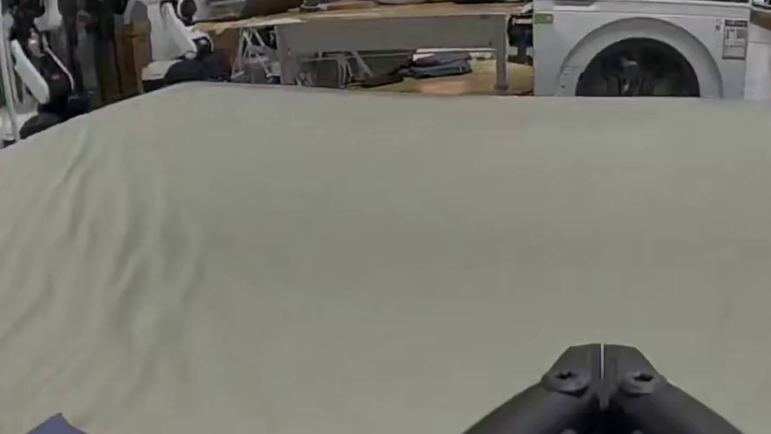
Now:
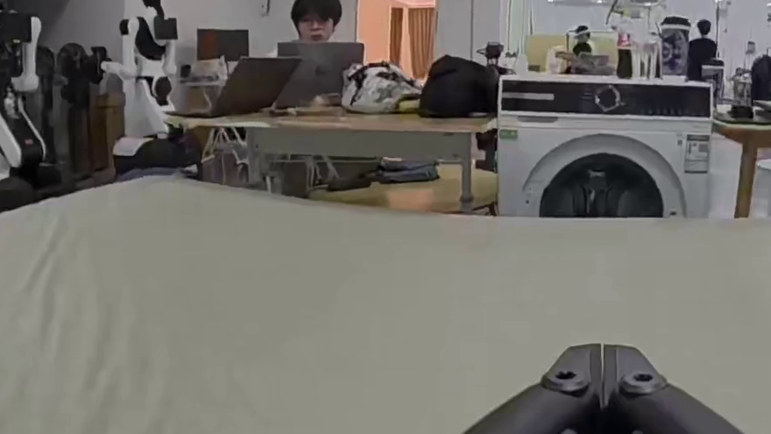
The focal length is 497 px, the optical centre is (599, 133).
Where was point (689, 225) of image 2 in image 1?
[725, 107]
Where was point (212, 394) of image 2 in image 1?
[246, 265]
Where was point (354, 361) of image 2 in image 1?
[394, 224]
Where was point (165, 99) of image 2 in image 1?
[191, 19]
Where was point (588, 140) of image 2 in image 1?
[625, 24]
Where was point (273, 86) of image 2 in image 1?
out of view
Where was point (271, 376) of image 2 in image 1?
[308, 243]
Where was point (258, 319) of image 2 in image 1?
[294, 193]
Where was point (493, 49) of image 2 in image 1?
out of view
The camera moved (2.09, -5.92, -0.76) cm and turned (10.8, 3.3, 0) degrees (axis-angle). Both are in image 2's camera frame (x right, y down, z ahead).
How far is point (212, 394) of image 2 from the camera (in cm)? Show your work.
Same point in image 1: (246, 265)
Lens distortion: too large to triangulate
Estimated depth ≈ 32.9 cm
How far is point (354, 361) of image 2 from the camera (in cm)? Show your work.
Same point in image 1: (394, 224)
Lens distortion: too large to triangulate
Estimated depth ≈ 44.1 cm
